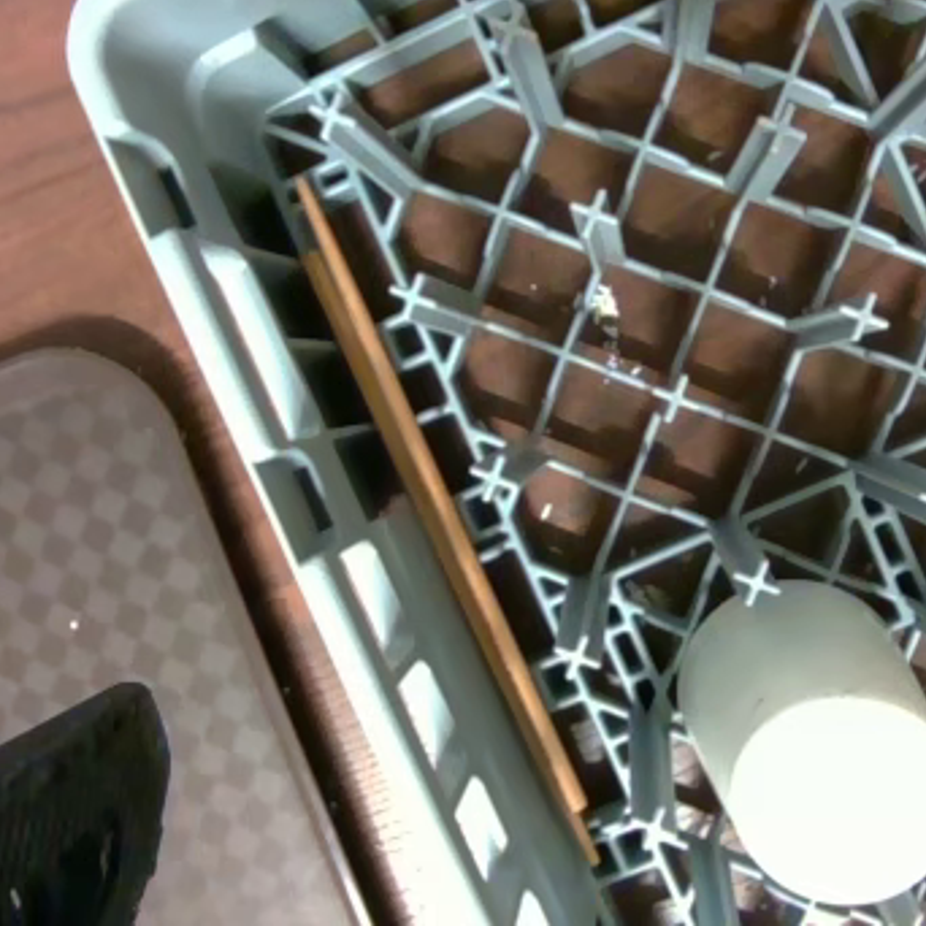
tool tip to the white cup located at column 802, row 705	142 millimeters
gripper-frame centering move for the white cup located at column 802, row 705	right: 55 millimeters / down: 82 millimeters
